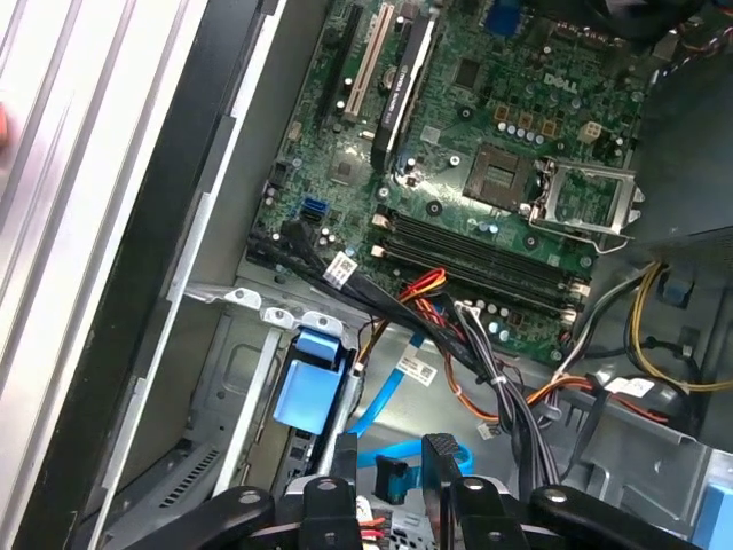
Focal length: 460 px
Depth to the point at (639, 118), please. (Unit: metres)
roughly 0.339 m
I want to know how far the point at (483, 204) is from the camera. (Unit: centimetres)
roughly 33.4 cm
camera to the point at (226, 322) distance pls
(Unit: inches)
roughly 13.4 in
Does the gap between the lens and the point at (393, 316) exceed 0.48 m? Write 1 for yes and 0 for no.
0
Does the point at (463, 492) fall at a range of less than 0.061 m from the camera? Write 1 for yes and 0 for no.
0
